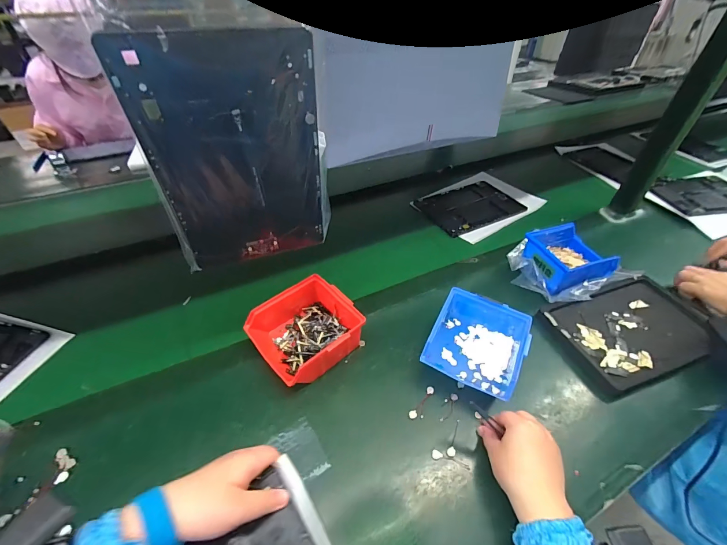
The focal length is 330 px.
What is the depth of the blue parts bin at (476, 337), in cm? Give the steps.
Opposite edges: (433, 326), (523, 361)
True span ~ 14.1 cm
Span in the image = sqrt((523 - 433)**2 + (361 - 326)**2) = 97 px
Depth = focal length * true span / span in the image = 330 * 14.1 / 97 = 48.0 cm
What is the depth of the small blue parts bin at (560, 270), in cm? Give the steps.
Opposite edges: (545, 285), (620, 258)
True span ~ 15.0 cm
Span in the image = sqrt((620 - 545)**2 + (285 - 258)**2) = 80 px
Depth = focal length * true span / span in the image = 330 * 15.0 / 80 = 61.9 cm
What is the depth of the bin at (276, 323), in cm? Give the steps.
Opposite edges: (264, 360), (346, 295)
True span ~ 15.6 cm
Span in the image = sqrt((346 - 264)**2 + (360 - 295)**2) = 105 px
Depth = focal length * true span / span in the image = 330 * 15.6 / 105 = 49.0 cm
